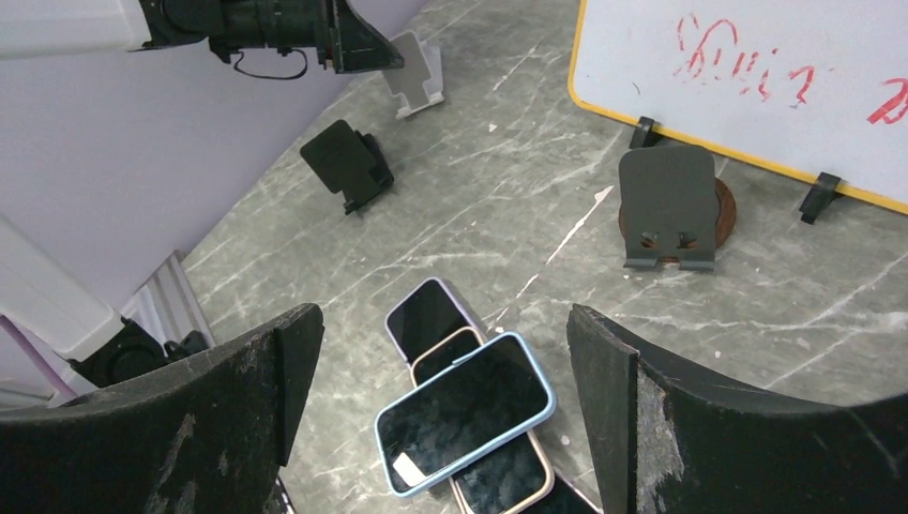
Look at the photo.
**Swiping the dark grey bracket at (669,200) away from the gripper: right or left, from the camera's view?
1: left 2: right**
2

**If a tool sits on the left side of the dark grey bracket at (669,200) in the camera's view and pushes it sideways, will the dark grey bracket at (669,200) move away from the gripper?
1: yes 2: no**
1

